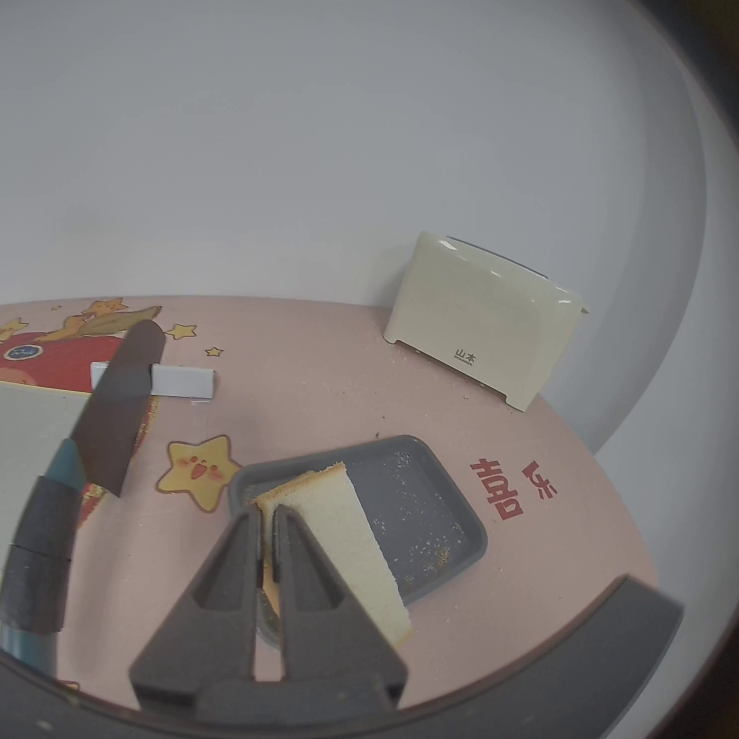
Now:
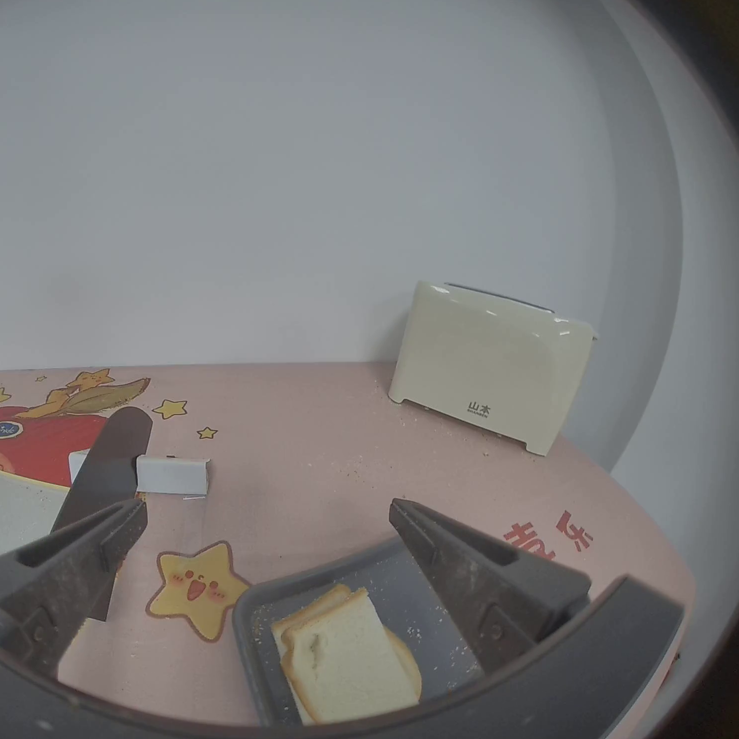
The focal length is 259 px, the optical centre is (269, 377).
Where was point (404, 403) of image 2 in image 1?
[396, 344]
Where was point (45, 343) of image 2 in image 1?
[60, 274]
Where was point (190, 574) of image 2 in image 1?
[194, 459]
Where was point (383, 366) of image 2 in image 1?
[382, 310]
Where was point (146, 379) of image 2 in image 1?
[158, 306]
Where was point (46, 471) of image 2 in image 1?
[68, 382]
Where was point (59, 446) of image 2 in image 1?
[79, 361]
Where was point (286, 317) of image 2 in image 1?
[293, 255]
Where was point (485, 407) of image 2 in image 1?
[470, 356]
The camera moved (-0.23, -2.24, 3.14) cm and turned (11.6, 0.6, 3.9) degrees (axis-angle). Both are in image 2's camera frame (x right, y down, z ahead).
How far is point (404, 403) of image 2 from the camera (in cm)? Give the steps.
Same point in image 1: (396, 344)
Lens distortion: too large to triangulate
Depth by eye ≈ 32.2 cm
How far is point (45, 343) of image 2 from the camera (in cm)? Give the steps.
Same point in image 1: (60, 274)
Lens distortion: too large to triangulate
Depth by eye ≈ 35.5 cm
